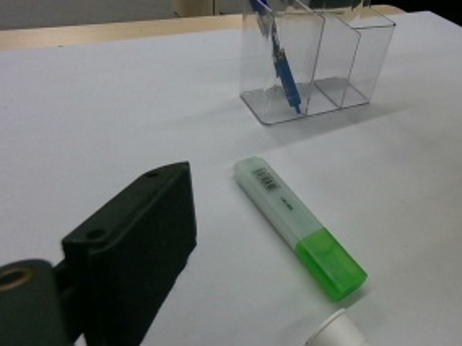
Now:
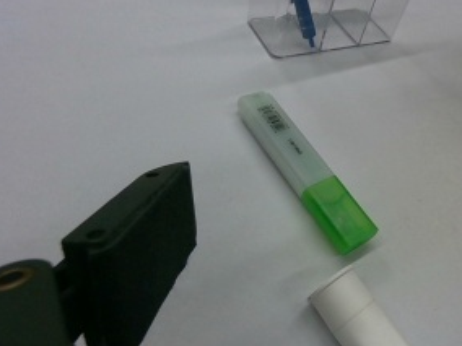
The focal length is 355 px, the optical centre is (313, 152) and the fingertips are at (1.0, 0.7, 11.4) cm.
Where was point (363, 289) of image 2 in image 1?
[355, 331]
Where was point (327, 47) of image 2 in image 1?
[312, 113]
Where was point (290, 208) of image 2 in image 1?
[285, 262]
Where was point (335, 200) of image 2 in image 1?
[326, 250]
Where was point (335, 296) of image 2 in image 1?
[329, 339]
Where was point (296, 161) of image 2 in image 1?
[288, 217]
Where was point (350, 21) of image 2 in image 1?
[331, 88]
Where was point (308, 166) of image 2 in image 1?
[299, 221]
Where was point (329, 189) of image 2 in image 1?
[320, 240]
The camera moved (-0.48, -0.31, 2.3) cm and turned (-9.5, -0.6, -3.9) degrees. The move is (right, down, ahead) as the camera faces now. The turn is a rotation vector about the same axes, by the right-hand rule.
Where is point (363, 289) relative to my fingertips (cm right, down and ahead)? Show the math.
Same point in image 1: (355, 331)
Lens distortion: small
With the camera's turn undone = (355, 331) rotated by (9.5, 0.6, 3.9) degrees = (346, 265)
Disparity in y = 265 − 289 = -24 px
Pixels from centre = 265 − 152 = 113 px
Depth = (focal length × move down − pixels from centre × move ahead) / disparity = (355 × (-0.31) − 113 × 2.3) / (-24) = (-110.05 − 259.9) / (-24) = -369.95 / (-24) = 15.4 cm
Right of the camera = (x − centre x) × depth / focal length = (363 − 313) × 15.4 / 355 = 2.2 cm
Down from the camera = (y − centre y) × depth / focal length = (289 − 152) × 15.4 / 355 = 5.9 cm
From the fingertips = (right, down, depth) − fingertips = (2.2, 5.9, 15.4) − (1.0, 0.7, 11.4) = (1.2, 5.2, 4.0) cm
Between the fingers? no
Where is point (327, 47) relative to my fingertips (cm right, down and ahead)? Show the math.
Same point in image 1: (312, 113)
Lens distortion: small
With the camera's turn undone = (312, 113) rotated by (9.5, 0.6, 3.9) degrees = (321, 52)
Disparity in x = 321 − 327 = -6 px, too small to triangulate
Estimated depth ≈ 30.3 cm
Right of the camera = (x − centre x) × depth / focal length = (327 − 313) × 30.3 / 355 = 1.2 cm
Down from the camera = (y − centre y) × depth / focal length = (47 − 152) × 30.3 / 355 = -9.0 cm
From the fingertips = (right, down, depth) − fingertips = (1.2, -9.0, 30.3) − (1.0, 0.7, 11.4) = (0.2, -9.7, 18.9) cm
Between the fingers? no
